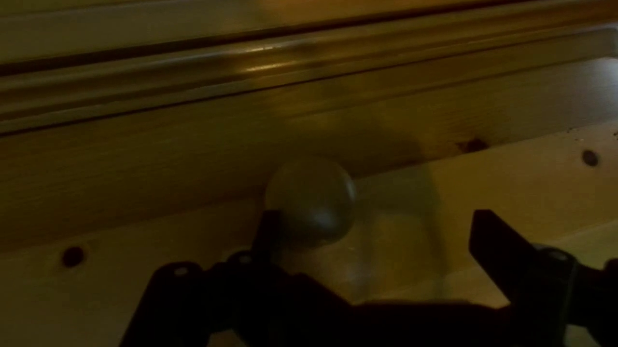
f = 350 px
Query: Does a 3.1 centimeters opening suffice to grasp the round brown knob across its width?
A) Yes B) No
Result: B)
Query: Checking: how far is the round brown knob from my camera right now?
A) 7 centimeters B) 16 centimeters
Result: B)
